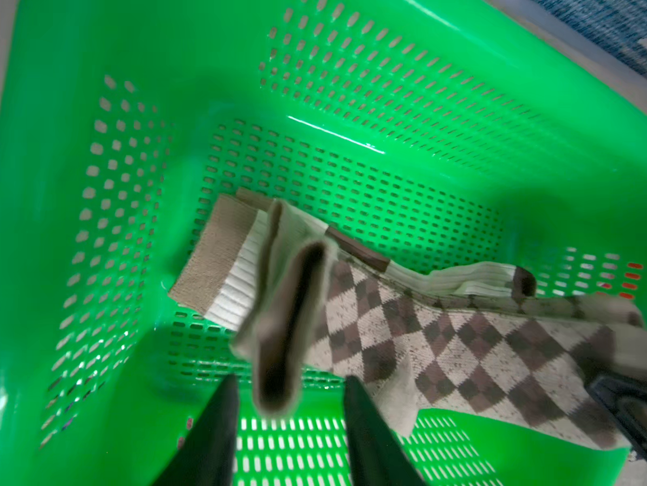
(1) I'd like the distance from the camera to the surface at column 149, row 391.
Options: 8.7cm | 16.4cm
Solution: 16.4cm
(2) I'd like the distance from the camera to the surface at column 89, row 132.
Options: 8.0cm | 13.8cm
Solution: 8.0cm
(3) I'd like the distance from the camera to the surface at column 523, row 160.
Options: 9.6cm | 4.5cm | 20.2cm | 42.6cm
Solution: 20.2cm
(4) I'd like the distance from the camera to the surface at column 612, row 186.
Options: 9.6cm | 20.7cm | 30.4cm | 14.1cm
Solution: 20.7cm
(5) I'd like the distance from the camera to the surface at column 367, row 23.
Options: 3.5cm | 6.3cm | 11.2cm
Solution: 11.2cm
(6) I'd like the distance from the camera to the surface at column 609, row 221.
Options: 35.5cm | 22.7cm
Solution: 22.7cm
